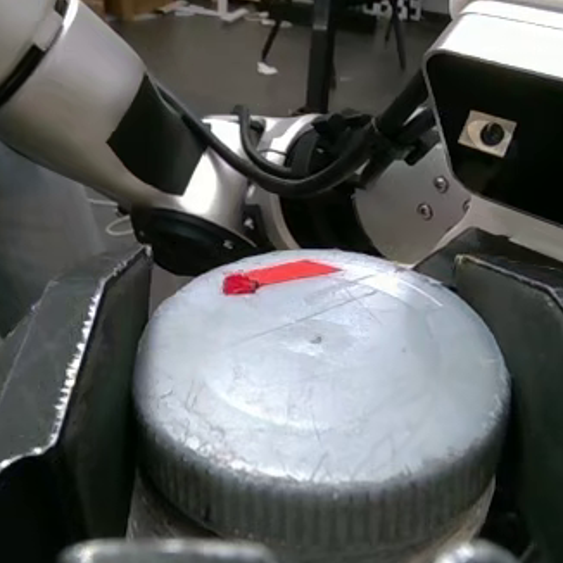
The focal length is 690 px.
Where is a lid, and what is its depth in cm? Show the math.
Position in the image: (322, 413)
Edges: (137, 409), (508, 395)
Span in pixels = sqrt((508 - 137)**2 + (409 - 395)**2) = 371 px
Actual span ~ 4.3 cm
Depth = focal length * actual span / span in pixels = 690 * 4.3 / 371 = 8.0 cm
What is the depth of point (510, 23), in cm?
11.1
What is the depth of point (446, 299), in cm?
9.4
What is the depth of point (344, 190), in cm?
27.0
